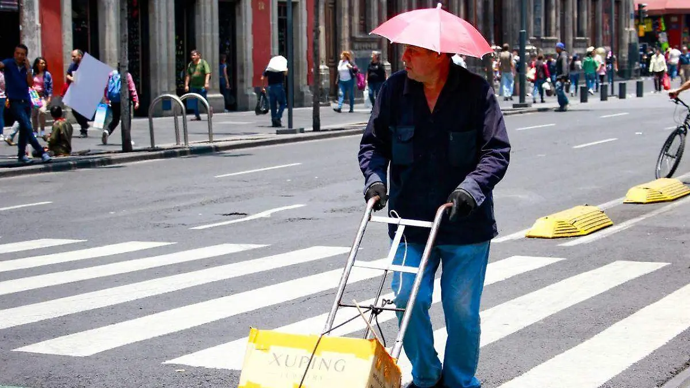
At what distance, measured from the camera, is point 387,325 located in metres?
7.53

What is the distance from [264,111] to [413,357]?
28.3 metres

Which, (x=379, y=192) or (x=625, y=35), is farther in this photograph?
(x=625, y=35)

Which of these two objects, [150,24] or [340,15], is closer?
[150,24]

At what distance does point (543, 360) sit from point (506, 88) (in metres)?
35.5

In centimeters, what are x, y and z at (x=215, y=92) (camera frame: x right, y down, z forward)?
(-379, -299, 3456)

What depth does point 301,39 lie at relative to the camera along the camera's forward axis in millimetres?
39219

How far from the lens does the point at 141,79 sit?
32406mm

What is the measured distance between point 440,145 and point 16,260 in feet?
19.5

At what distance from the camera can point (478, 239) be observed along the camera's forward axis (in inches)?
218

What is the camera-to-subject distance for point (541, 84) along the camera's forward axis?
1577 inches

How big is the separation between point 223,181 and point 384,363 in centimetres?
1248

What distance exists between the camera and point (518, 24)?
54.3 metres

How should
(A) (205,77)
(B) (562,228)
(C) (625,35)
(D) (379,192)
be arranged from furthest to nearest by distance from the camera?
(C) (625,35) > (A) (205,77) > (B) (562,228) > (D) (379,192)

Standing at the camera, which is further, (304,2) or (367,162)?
(304,2)

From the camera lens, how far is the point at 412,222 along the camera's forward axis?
5.07m

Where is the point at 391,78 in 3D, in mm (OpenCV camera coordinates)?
(224, -552, 5617)

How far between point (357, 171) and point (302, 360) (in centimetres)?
1354

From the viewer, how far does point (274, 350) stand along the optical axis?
4.40 meters

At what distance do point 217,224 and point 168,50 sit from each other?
20.8m

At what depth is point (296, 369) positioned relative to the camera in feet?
14.3

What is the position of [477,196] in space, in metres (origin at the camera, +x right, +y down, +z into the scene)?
(0.59, 0.01, 5.24)

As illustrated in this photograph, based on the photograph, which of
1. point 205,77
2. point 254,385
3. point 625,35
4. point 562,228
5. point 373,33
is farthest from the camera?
point 625,35
